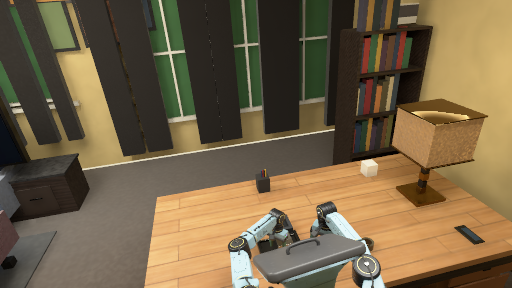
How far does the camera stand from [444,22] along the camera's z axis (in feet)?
8.418

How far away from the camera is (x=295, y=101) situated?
171.21 inches

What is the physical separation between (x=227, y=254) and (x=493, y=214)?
65.63 inches

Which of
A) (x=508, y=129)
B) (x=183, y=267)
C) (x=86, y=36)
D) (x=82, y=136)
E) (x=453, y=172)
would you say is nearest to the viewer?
(x=183, y=267)

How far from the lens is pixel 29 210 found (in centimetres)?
325.6

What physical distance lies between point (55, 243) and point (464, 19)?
169.41 inches

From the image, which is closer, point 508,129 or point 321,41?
point 508,129

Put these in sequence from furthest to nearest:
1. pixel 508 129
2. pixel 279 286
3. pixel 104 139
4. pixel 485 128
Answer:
pixel 104 139 > pixel 485 128 > pixel 508 129 > pixel 279 286

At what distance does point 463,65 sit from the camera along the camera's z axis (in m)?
2.450

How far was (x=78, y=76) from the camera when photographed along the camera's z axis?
376.8cm

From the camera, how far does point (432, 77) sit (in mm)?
2792

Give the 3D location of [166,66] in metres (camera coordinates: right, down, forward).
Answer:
(-1.203, -1.042, 3.897)

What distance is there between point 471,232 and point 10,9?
15.694ft

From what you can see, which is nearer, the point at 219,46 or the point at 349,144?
the point at 349,144

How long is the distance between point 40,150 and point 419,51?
16.025 feet

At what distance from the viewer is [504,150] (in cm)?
222.3

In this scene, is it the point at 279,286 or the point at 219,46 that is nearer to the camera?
the point at 279,286

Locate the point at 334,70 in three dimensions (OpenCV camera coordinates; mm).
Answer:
(1142, -1070, 4218)

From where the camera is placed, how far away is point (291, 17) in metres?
3.818

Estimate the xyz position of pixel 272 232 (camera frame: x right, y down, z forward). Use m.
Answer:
(0.086, 0.459, 1.503)

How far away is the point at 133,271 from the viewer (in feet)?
8.436

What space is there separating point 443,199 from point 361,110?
4.130ft

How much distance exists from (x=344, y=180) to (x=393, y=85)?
4.279 ft
